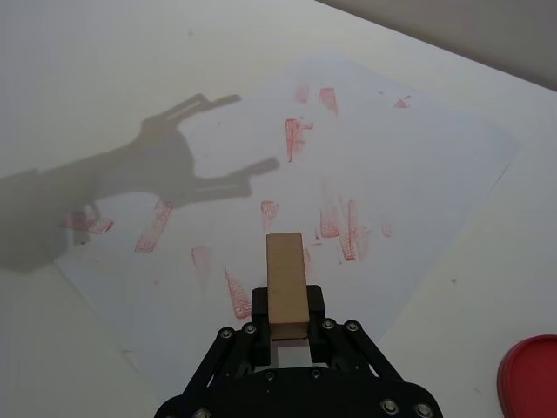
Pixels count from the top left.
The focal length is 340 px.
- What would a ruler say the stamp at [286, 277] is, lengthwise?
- 5.0 cm.
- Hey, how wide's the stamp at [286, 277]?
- 1.8 cm.
